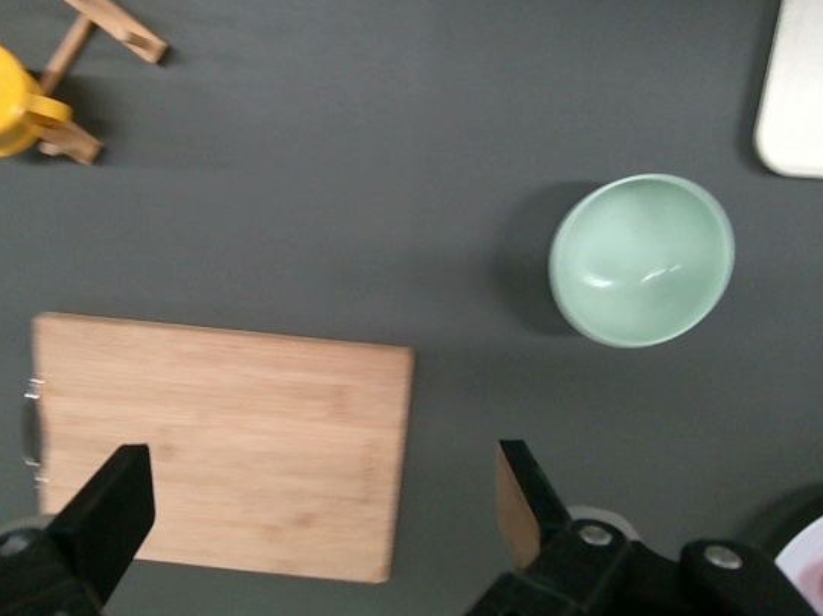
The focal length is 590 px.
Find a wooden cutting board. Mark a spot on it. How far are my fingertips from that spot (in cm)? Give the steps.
Where the fingertips would meet: at (326, 480), depth ≈ 16.4 cm
Wooden cutting board: at (273, 432), depth ≈ 53.4 cm
Forward = object depth - fingertip depth = 53.4 - 16.4 = 37.0 cm
Right of the fingertips ≈ -7.2 cm
Down from the fingertips ≈ 9.7 cm
Distance = √(forward² + right² + down²) = √(37.0² + (-7.2)² + 9.7²) = 38.9 cm
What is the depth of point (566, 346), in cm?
52.1
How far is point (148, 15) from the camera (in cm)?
47.0
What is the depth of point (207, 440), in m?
0.538
